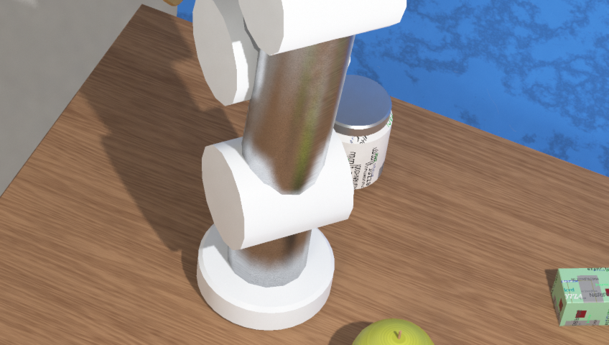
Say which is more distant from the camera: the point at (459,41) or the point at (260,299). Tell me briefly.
That would be the point at (459,41).
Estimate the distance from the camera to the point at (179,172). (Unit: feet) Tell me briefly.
Maybe 6.6 feet.
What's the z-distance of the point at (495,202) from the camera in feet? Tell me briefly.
Its depth is about 6.7 feet.
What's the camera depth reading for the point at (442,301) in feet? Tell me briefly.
I'd say 6.3 feet.
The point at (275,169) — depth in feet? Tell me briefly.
Estimated at 5.7 feet.
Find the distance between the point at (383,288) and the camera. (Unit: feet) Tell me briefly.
It's 6.4 feet away.
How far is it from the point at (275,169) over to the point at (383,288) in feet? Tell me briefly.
Somewhere around 0.8 feet.
